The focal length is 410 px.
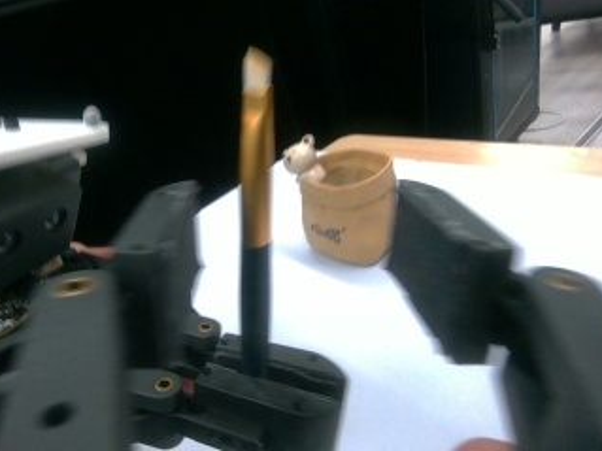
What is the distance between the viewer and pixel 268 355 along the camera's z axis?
118mm

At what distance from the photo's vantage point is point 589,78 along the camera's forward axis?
2.44 meters

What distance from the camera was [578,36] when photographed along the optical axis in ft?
10.35

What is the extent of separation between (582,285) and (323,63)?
140.5cm

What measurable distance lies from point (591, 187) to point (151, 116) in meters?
1.02

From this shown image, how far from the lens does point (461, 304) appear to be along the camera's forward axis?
82 mm

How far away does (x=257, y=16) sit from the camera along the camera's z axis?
4.066 ft

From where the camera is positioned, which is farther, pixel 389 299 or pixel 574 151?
pixel 574 151

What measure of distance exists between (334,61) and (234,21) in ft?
1.21

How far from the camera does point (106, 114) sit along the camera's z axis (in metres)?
1.03

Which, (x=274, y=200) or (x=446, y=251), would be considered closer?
(x=446, y=251)

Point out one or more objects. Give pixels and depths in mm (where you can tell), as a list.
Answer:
- brush (255, 216)
- tan holder (346, 206): 314 mm

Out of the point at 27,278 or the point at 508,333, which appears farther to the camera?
the point at 27,278

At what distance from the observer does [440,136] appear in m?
1.46

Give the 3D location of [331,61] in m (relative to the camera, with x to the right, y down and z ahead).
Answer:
(0.098, -0.545, 1.370)

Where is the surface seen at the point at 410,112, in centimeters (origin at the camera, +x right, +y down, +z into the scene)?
(35.8, -37.4, 138.9)

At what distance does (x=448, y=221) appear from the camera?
0.289ft

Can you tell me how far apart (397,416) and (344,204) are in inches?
5.86
